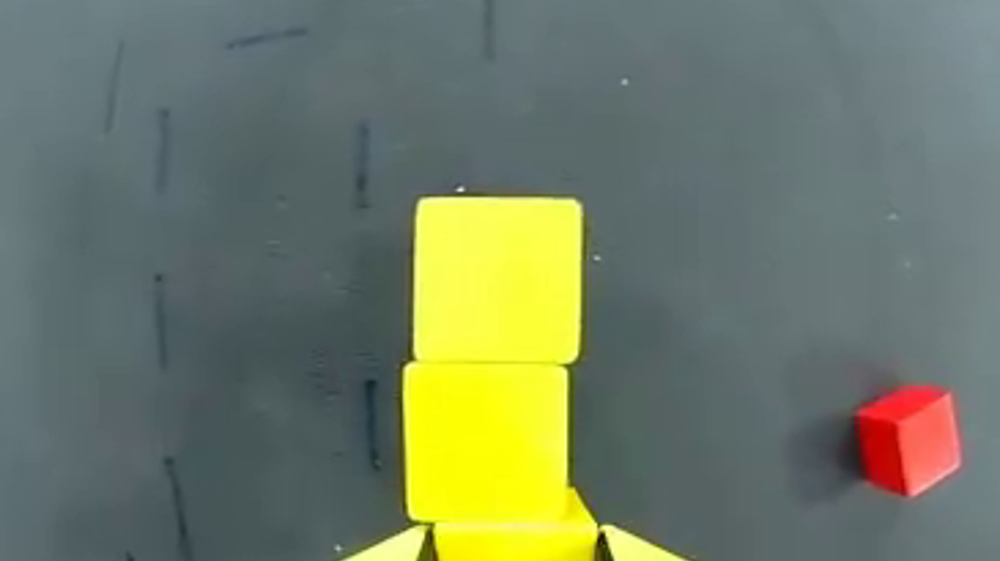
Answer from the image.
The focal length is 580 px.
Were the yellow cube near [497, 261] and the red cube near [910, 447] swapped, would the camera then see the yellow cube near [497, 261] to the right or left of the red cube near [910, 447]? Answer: right
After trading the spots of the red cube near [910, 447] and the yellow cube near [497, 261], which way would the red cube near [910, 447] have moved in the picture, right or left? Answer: left
